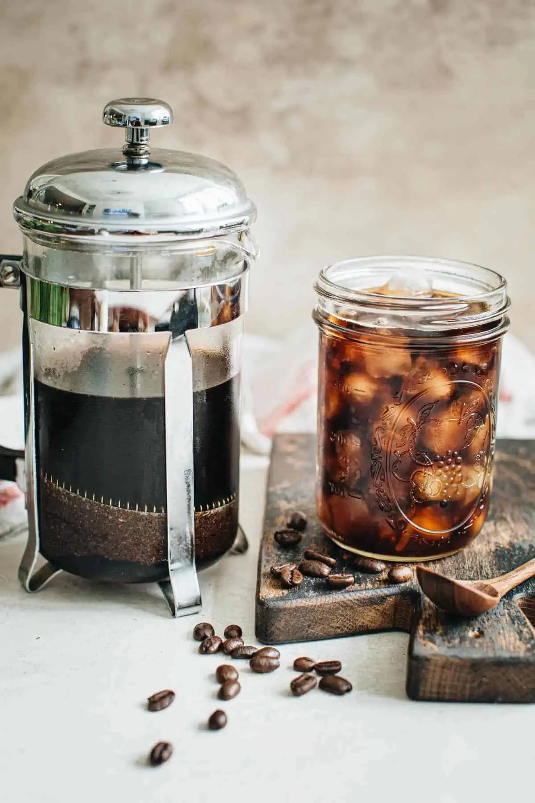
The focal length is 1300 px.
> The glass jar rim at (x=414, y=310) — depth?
0.561 meters
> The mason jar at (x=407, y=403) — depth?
0.564 meters
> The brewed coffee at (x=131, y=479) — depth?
0.565 meters
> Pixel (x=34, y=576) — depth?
0.600 meters
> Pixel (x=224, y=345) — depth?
0.579 meters
